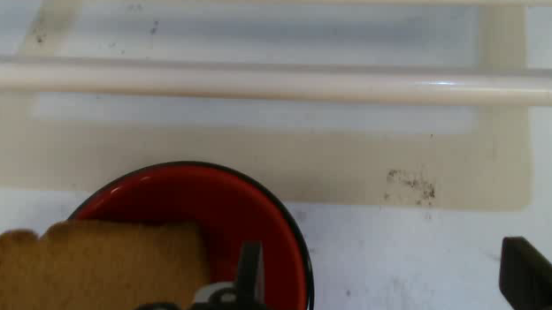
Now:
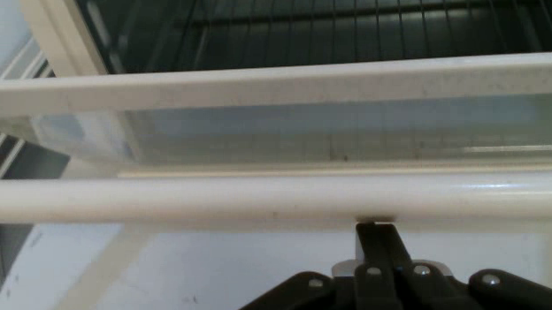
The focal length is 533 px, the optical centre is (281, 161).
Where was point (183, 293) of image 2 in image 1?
[128, 6]
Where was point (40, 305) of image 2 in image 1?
out of view
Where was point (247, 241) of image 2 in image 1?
out of view
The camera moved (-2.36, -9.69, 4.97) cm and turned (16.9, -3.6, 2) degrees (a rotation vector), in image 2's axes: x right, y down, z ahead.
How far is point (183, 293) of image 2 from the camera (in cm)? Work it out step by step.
In image 1: (128, 6)
Lens distortion: small
Corrected for the turn = (128, 6) rotated by (-16.9, 3.6, -2) degrees = (167, 173)
Disparity in y = 173 - 293 = -120 px
Pixels from centre = 173 - 161 = 12 px
Depth = (focal length * move down - pixels from centre * move ahead) / disparity = (533 * (-9.69) - 12 * 4.97) / (-120) = (-5164.77 - 59.64) / (-120) = -5224.41 / (-120) = 43.5 cm
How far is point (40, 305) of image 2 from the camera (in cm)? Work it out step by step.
In image 1: out of view, so can't triangulate
Estimated depth ~ 45.1 cm
